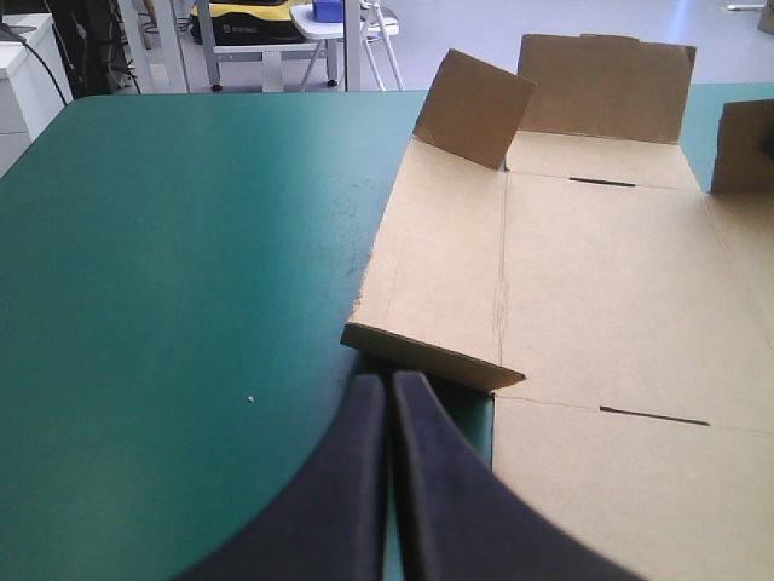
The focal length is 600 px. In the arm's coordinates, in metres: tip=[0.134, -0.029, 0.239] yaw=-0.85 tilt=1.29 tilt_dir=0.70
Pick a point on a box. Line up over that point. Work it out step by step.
Box: at (605, 279)
Where the gripper would land: below the picture
Gap right in the picture ≈ 0.178 m
Gap up in the picture ≈ 0.275 m
Picture right, in the arm's axes = (cos(yaw), sin(yaw)) = (cos(-0.85), sin(-0.85)) = (0.660, -0.751)
Picture up, in the arm's axes = (-sin(yaw), cos(yaw)) = (0.751, 0.660)
Move = gap right · picture right + gap up · picture up = 0.178 · (0.660, -0.751) + 0.275 · (0.751, 0.660) = (0.324, 0.048) m
Goal = tip + move = (0.134, -0.029) + (0.324, 0.048) = (0.458, 0.019) m
Distance to move = √(0.324² + 0.048²) = 0.328 m
Already lined up (within 0.02 m)? 0.328 ≥ 0.02, so no
